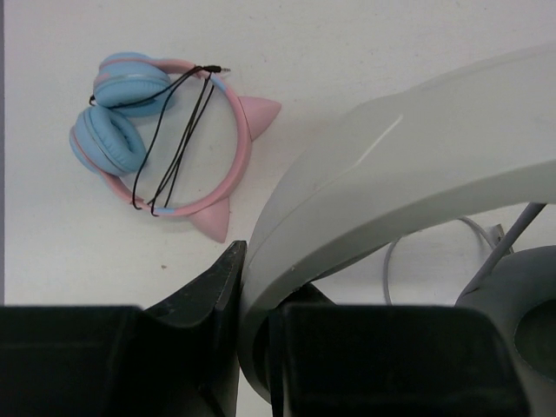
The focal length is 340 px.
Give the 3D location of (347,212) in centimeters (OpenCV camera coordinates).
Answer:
(1.5, 0.0, 6.9)

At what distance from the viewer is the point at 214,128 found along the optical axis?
0.41 m

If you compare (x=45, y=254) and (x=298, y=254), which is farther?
(x=45, y=254)

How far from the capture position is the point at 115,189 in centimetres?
38.2

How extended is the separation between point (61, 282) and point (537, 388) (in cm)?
49.4

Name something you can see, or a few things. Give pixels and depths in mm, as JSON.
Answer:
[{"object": "blue-and-pink headset", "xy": [161, 130], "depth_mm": 425}, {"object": "headphones", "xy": [408, 166], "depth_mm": 63}]

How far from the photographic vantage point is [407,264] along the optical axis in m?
0.34

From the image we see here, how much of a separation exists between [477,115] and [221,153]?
359 millimetres

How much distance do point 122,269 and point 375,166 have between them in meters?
0.42

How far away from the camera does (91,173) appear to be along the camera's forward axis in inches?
17.63

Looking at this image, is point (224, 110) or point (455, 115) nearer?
point (455, 115)

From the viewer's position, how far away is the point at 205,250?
39.9 cm

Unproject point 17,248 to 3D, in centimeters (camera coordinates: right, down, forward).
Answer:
(-35.3, 5.2, 46.9)

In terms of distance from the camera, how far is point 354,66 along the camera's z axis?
0.37m

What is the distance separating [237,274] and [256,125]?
0.30 meters

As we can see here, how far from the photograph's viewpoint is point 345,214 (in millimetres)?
69

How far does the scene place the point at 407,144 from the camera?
6.6cm

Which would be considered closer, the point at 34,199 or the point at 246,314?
the point at 246,314
